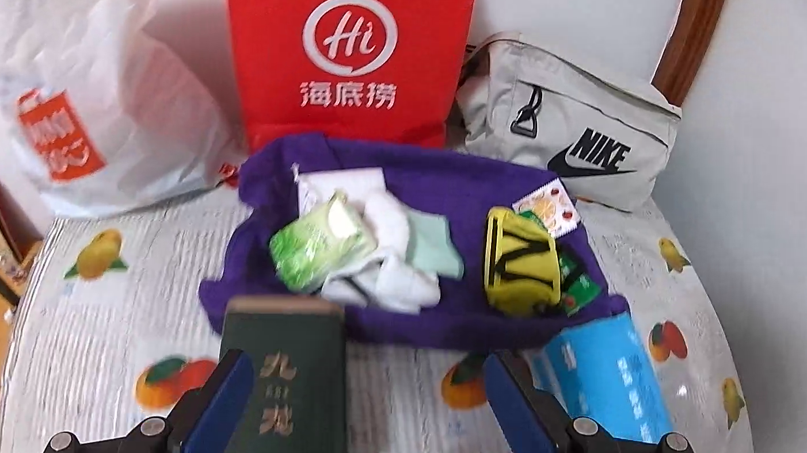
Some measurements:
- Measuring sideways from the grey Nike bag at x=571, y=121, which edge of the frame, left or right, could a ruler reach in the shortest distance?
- right
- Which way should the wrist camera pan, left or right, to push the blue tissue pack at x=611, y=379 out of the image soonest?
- left
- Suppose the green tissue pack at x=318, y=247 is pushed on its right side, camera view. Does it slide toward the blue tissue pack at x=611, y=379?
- no
